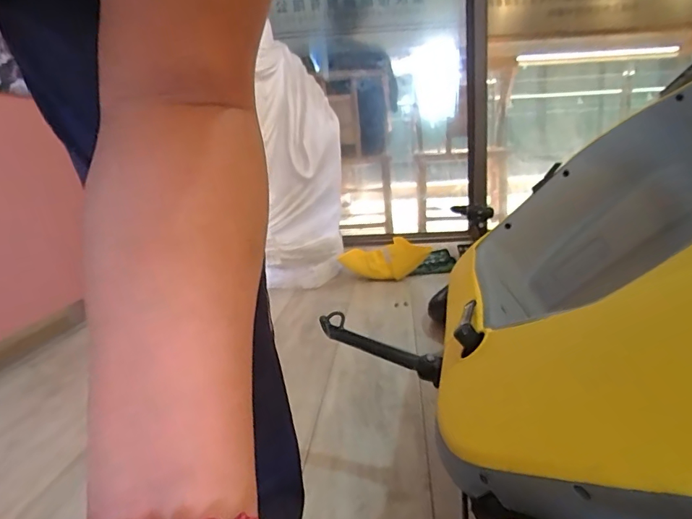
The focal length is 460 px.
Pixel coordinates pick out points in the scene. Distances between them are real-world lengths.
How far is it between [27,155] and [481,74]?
5.379 ft

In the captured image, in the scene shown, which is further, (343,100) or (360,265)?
(343,100)

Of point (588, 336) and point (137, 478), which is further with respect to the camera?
point (588, 336)

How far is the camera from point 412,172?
8.084ft

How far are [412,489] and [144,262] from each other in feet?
2.06

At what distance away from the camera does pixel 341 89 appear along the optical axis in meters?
2.15

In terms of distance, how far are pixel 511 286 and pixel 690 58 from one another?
200.6 cm

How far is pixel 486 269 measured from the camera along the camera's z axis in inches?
30.62

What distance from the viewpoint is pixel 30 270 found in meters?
1.28

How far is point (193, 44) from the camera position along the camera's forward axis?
225mm

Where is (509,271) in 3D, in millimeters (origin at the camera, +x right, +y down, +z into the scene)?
(315, 23, 854)

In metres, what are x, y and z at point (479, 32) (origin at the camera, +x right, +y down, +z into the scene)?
(0.564, -0.953, 1.874)

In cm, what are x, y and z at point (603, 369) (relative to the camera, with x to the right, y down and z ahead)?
(39.5, 16.8, 66.9)

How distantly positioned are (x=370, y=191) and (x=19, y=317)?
173.3cm

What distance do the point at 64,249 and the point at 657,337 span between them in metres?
1.42

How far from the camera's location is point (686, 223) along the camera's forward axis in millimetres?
652

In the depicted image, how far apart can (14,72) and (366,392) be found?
3.804ft

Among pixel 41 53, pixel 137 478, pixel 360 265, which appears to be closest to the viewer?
pixel 137 478

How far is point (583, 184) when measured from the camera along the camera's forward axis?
0.94 metres

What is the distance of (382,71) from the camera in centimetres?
200.2

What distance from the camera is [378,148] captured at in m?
2.35

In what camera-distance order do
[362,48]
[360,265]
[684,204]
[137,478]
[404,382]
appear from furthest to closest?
1. [362,48]
2. [360,265]
3. [404,382]
4. [684,204]
5. [137,478]
